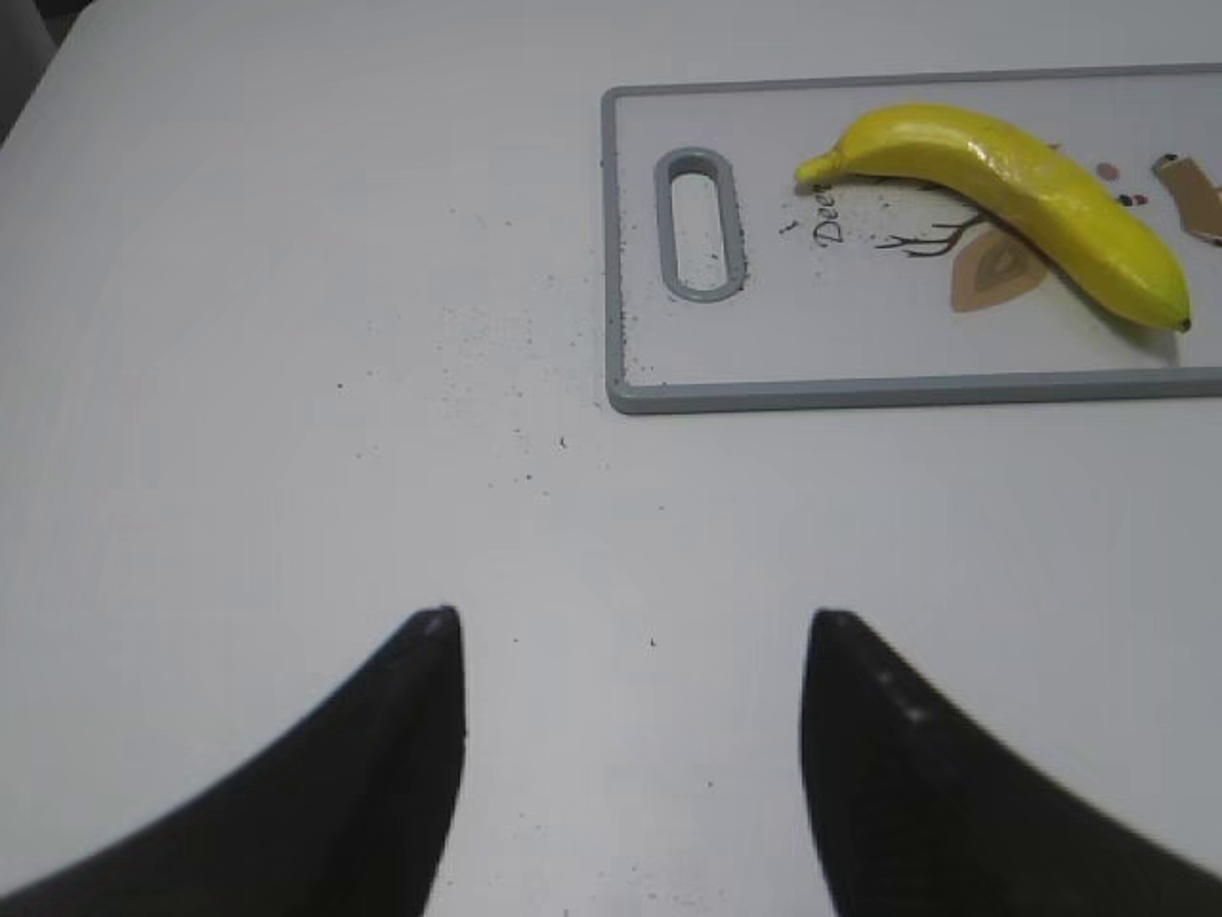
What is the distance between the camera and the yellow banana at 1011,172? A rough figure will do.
about 44 cm
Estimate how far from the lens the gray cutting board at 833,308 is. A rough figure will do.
about 44 cm
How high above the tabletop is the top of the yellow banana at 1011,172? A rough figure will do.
about 4 cm
